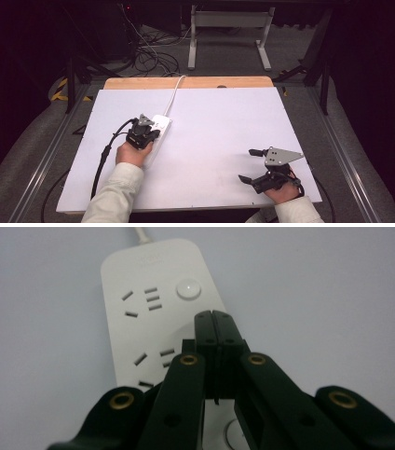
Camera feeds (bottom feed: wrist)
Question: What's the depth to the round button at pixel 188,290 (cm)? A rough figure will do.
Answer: 12 centimeters

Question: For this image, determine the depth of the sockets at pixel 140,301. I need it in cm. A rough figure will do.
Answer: 12 centimeters

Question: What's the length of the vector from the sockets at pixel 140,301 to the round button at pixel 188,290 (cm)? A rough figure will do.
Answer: 3 centimeters

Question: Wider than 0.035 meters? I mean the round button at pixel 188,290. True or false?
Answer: False

